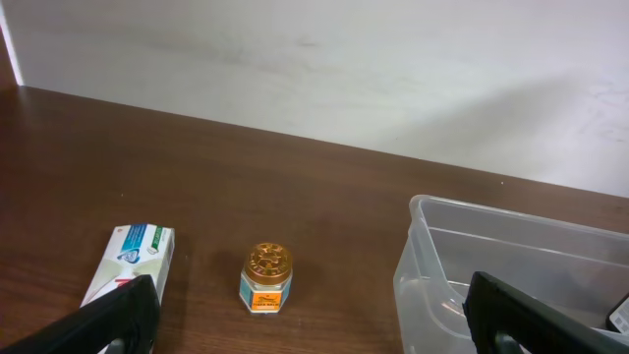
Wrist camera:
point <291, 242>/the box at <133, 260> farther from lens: Point <291, 242>.
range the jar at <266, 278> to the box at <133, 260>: 4 inches.
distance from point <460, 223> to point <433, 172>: 12 inches.
